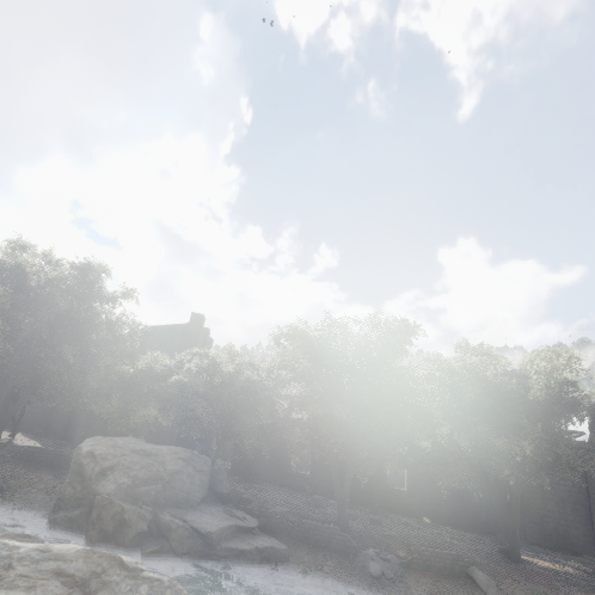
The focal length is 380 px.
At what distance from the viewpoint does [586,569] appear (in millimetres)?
21963

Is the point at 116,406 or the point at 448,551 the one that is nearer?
the point at 448,551

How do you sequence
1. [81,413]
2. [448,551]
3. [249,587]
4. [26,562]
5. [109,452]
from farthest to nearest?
[81,413], [448,551], [109,452], [249,587], [26,562]

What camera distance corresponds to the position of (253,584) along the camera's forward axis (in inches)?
565

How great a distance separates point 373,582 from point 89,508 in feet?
39.2

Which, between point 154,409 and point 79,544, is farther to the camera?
point 154,409

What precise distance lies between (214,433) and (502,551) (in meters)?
18.1

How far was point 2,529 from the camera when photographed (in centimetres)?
929

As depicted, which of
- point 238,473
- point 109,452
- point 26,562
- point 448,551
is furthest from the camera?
point 238,473

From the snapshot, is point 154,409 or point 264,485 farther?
point 264,485

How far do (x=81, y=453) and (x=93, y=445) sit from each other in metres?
0.60

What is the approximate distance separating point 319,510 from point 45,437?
23.4 metres

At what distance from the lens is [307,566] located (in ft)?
53.1

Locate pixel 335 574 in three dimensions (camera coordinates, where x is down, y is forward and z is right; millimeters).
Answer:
(11780, 15953, 1621)

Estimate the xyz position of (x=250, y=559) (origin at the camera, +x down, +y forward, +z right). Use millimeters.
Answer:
(10710, 15393, -1887)

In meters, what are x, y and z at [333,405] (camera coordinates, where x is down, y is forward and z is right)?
(5.40, 18.67, 1.83)

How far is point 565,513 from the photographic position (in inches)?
1147

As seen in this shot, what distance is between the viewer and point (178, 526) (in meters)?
14.7

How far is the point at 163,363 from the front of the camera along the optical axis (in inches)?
925

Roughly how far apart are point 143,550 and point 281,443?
2144 centimetres

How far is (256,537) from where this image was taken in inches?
656

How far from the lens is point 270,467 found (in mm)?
33977

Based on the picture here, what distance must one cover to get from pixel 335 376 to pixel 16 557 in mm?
14410
